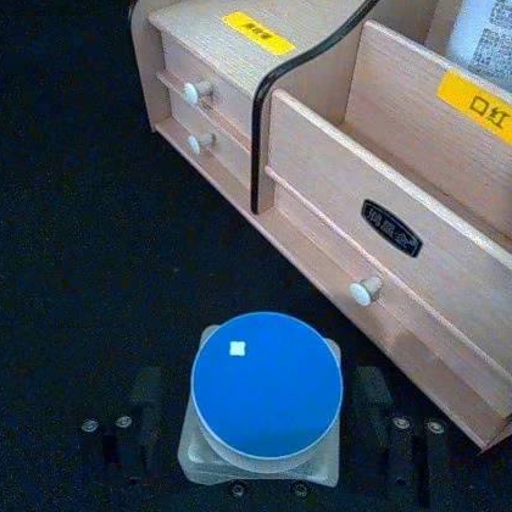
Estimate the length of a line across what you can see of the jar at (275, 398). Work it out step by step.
Real size ≈ 5.3 cm
Opposite edges: (189, 397), (342, 400)
Size in the image = sqrt((342 - 189)^2 + (400 - 397)^2) = 153 px
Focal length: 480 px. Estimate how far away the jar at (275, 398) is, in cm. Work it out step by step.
Depth = focal length * real size / size in the image = 480 * 5.3 / 153 = 16.6 cm
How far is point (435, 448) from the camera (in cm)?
12.4
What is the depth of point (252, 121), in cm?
23.1
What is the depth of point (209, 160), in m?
0.309
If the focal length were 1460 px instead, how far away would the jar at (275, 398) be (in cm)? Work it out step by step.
Depth = focal length * real size / size in the image = 1460 * 5.3 / 153 = 50.6 cm
